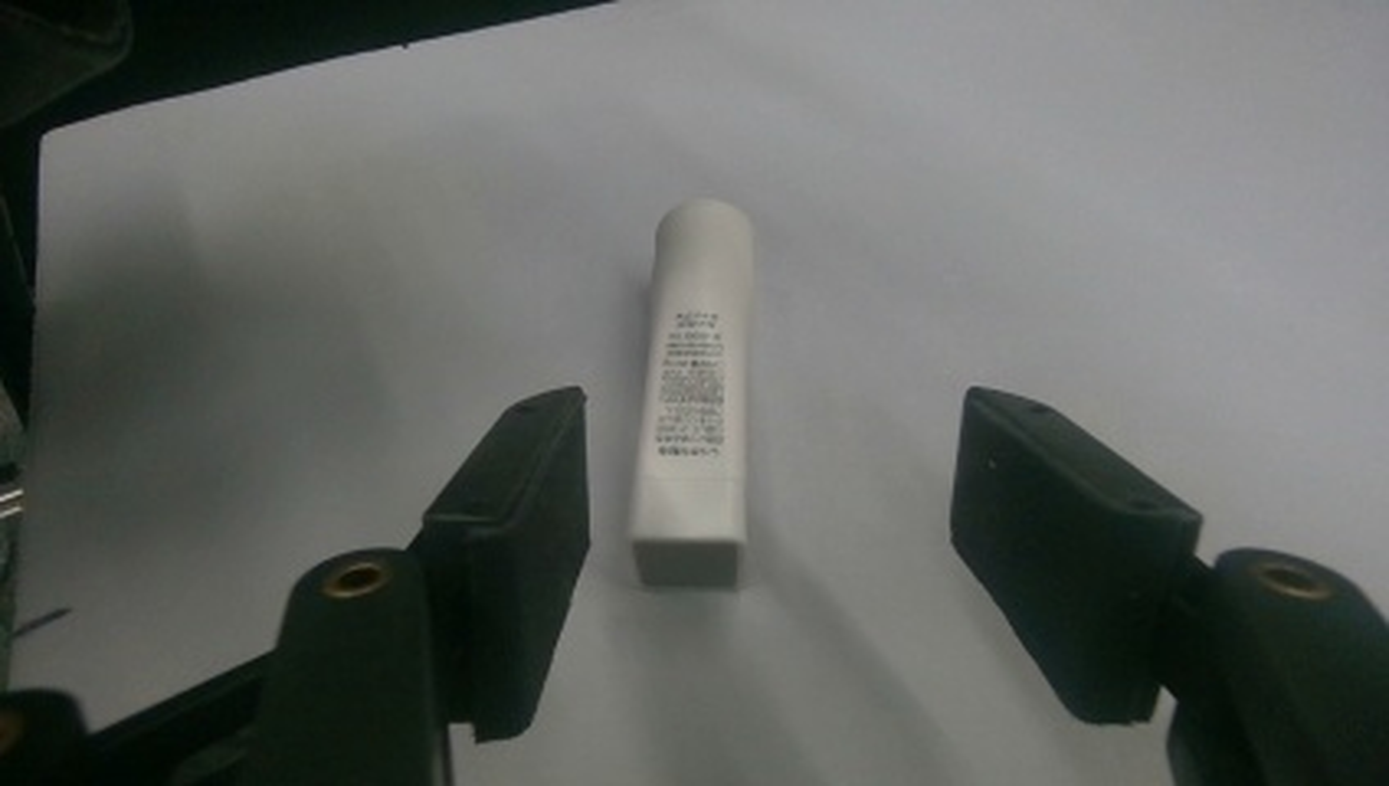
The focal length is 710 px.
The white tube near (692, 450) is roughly 1.9 cm across.
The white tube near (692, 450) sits 12.7 cm from the camera.
